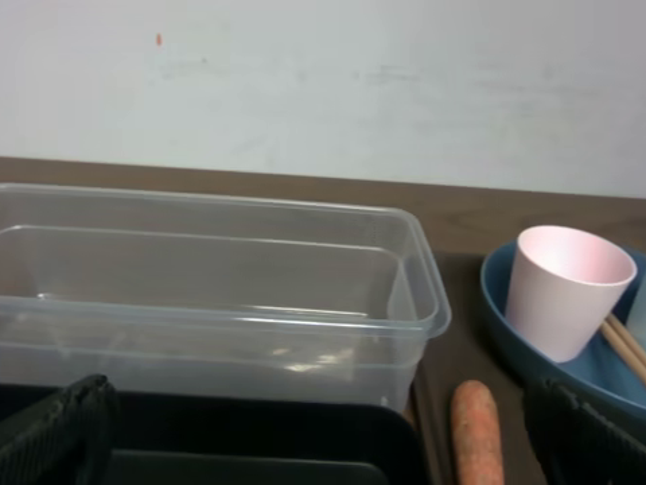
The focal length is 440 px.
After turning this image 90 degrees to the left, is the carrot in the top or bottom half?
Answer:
top
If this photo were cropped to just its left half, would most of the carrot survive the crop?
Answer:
no
